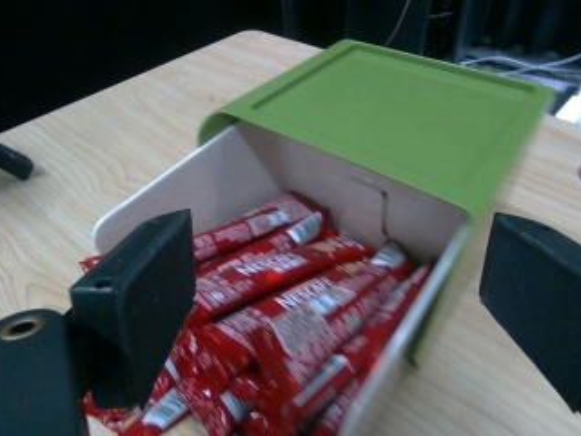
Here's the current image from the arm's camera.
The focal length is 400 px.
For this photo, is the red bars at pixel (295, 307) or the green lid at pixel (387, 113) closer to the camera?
The red bars.
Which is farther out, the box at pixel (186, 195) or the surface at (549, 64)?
The surface at (549, 64).
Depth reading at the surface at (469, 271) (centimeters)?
About 27.8cm.
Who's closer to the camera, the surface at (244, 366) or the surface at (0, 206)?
The surface at (244, 366).
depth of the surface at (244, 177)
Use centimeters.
About 24.1cm.
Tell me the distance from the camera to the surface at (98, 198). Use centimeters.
About 36.4cm.
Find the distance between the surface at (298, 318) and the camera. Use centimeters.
About 15.2cm.
